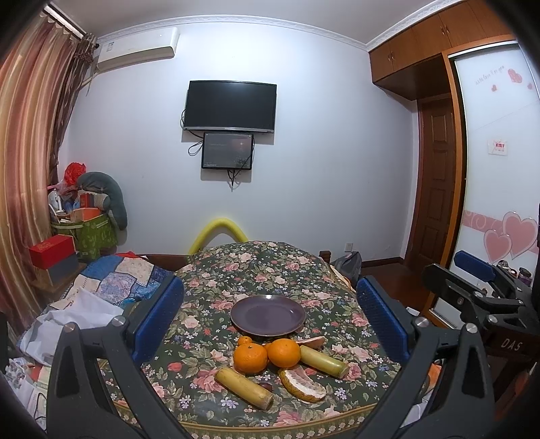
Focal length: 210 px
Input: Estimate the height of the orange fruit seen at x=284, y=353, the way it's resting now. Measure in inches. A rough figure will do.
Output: 2 inches
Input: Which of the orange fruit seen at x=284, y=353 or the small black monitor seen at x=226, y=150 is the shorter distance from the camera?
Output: The orange fruit
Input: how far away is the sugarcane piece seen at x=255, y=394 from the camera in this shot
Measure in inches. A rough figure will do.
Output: 9 inches
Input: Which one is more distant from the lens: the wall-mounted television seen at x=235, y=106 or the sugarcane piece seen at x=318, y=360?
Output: The wall-mounted television
